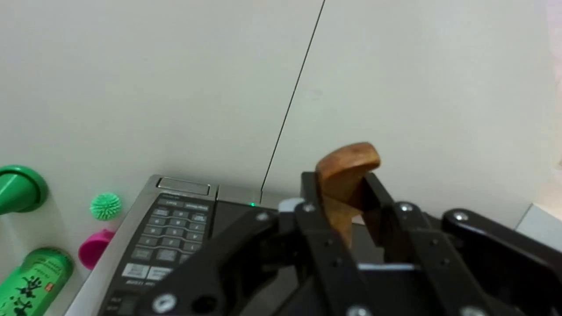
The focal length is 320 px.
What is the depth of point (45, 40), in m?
0.383
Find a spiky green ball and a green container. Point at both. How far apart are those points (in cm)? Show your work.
Spiky green ball: pixel (106, 206), depth ≈ 44.5 cm
Green container: pixel (37, 280), depth ≈ 43.3 cm
Gap across the image ≈ 13.0 cm
Depth gap = 44.5 − 43.3 = 1.2 cm
Straight-line distance = √(gap across the image² + depth gap²) = √(13.0² + 1.2²) = 13.1 cm
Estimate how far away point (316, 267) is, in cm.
8.7
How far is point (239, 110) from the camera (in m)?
0.436
